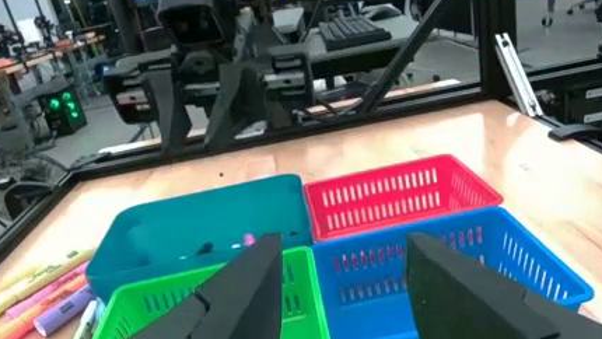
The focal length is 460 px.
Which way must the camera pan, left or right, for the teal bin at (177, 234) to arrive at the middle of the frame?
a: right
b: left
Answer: b
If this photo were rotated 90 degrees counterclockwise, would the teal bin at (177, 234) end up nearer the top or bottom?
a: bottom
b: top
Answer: a
